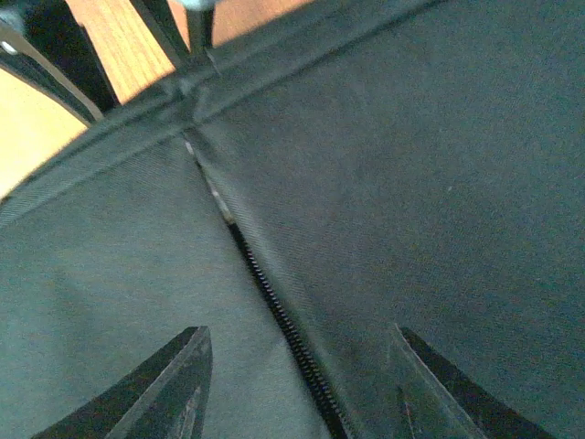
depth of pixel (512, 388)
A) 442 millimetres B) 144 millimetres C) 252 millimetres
B) 144 millimetres
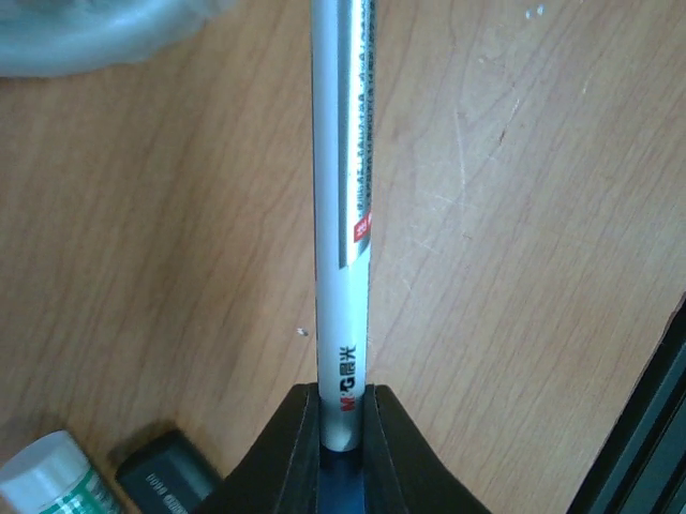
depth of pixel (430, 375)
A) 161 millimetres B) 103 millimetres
A) 161 millimetres
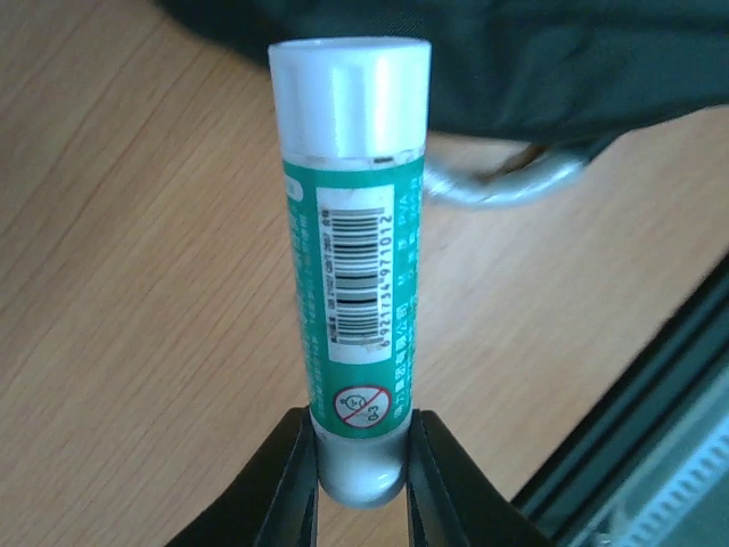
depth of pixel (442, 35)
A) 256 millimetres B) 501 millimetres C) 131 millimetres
C) 131 millimetres
